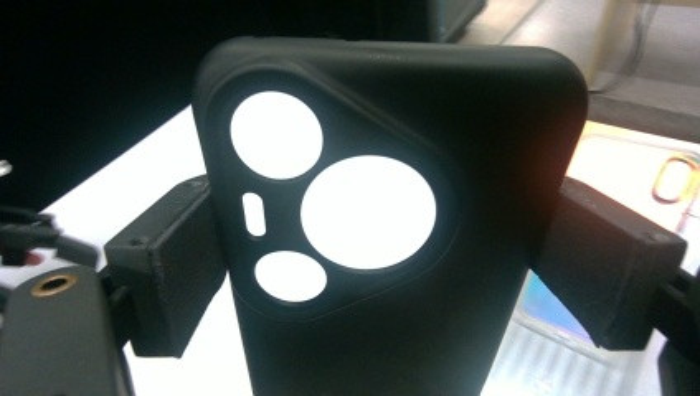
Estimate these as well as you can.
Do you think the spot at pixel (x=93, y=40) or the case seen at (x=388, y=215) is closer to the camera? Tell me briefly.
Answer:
Looks like the case seen at (x=388, y=215).
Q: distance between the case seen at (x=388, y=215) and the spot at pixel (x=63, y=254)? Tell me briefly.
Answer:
Approximately 0.383 metres.
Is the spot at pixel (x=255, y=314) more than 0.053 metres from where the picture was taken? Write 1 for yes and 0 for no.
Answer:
1
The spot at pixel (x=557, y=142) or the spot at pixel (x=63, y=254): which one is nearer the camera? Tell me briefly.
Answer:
Going with the spot at pixel (x=557, y=142).
